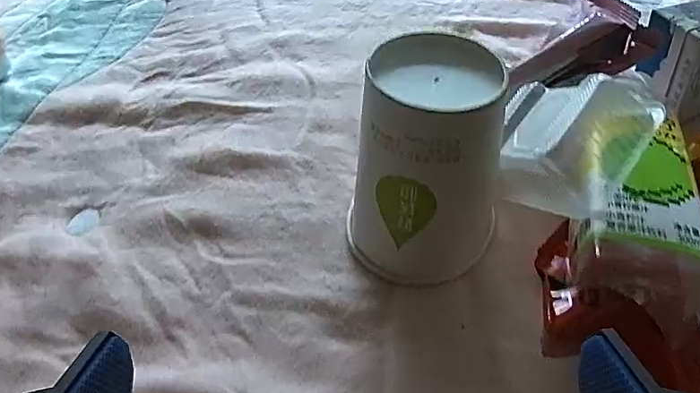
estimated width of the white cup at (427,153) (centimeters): 5.3
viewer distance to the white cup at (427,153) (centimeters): 19.0
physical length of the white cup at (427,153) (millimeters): 103
